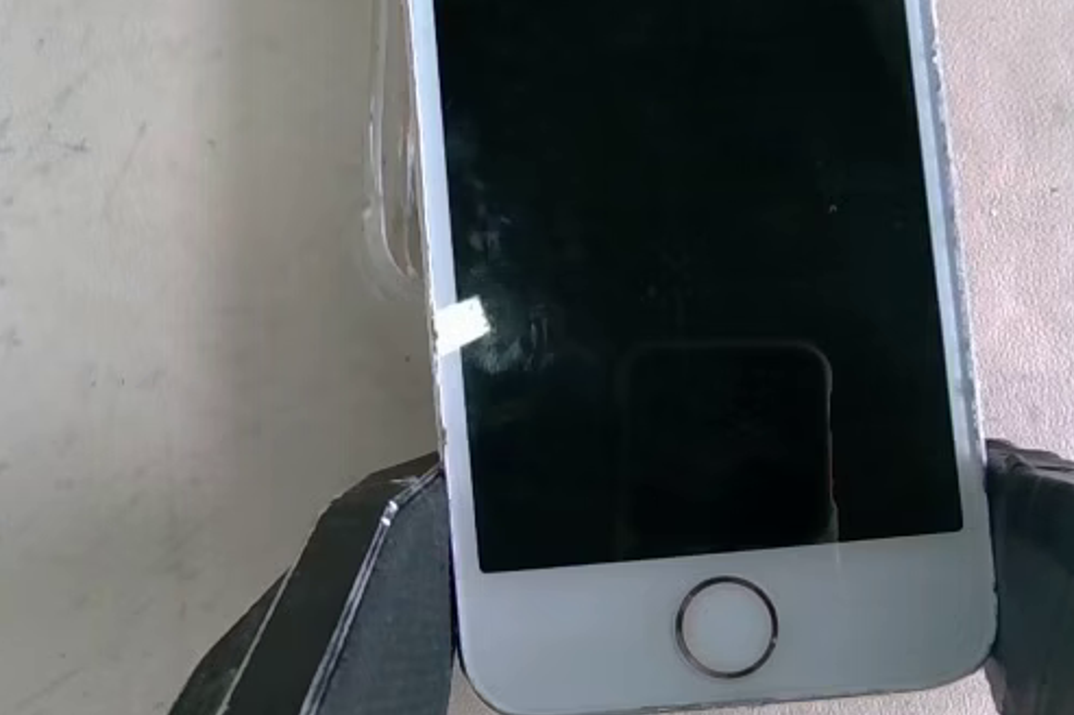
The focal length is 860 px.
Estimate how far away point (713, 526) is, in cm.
8.8
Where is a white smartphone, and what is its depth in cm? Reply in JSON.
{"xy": [715, 454], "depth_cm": 8.8}
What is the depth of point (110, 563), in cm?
10.6
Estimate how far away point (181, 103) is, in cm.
11.2
